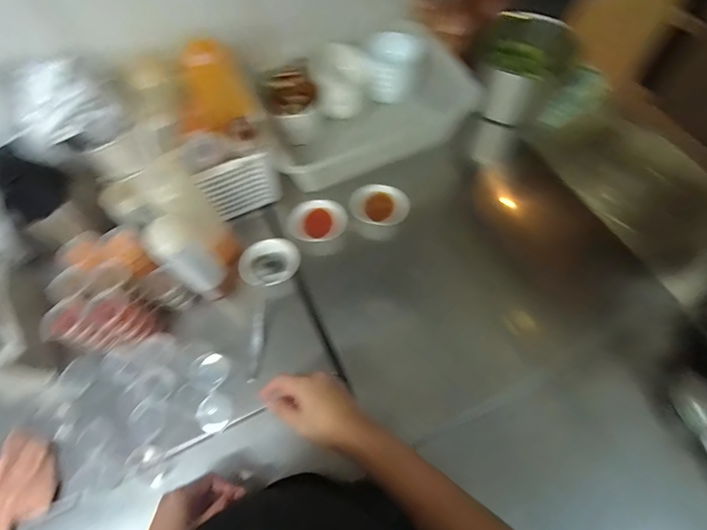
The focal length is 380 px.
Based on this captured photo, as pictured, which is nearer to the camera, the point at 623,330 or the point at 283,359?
the point at 283,359

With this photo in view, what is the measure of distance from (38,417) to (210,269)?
1.065 ft

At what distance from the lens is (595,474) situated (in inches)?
23.68

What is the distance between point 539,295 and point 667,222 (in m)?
0.262

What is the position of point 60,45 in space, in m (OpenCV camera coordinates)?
(-0.473, -0.355, 0.609)

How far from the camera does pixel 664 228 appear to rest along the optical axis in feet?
2.350

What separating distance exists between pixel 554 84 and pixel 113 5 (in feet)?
2.603

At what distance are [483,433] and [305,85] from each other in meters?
0.789

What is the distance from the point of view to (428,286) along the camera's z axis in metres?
0.942

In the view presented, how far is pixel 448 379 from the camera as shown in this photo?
2.830 ft

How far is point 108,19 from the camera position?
1.949 feet

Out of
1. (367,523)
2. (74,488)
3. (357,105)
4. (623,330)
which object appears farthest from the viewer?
(357,105)

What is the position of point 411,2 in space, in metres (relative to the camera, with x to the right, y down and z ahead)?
(0.120, -0.542, 0.783)

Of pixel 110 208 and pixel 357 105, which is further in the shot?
pixel 357 105

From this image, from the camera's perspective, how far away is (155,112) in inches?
24.83

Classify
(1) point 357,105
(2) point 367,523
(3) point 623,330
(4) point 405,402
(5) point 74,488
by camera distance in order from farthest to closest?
(4) point 405,402, (1) point 357,105, (3) point 623,330, (5) point 74,488, (2) point 367,523

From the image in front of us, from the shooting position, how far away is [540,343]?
780 mm

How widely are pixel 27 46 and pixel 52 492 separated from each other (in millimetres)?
677

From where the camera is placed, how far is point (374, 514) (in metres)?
0.433

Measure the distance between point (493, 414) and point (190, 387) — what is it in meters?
0.589

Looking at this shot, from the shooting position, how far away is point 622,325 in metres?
0.673

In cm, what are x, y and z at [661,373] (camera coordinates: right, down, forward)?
(48.2, 16.9, 58.9)

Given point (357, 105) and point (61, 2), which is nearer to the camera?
point (61, 2)
